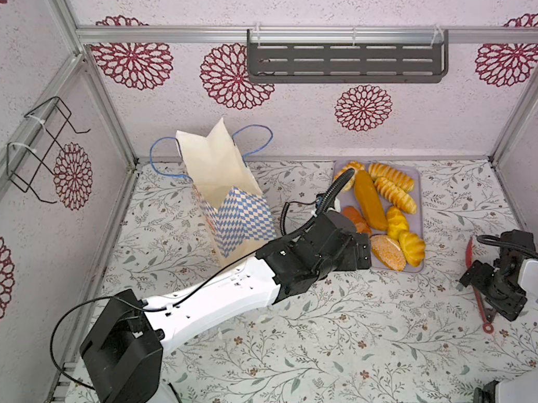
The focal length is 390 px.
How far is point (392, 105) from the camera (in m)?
1.14
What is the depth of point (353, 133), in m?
1.23
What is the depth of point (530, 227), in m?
1.12
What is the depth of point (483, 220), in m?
1.09
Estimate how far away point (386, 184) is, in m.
1.09
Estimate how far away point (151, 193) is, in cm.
115.9
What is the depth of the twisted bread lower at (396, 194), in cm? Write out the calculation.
Edges: (375, 178), (417, 211)
Actual span ≈ 14.8 cm
Apparent span = √((417 − 375)² + (211 − 178)²) = 53 px
Distance = focal length × actual span ÷ apparent span = 390 × 14.8 ÷ 53 = 108.9 cm
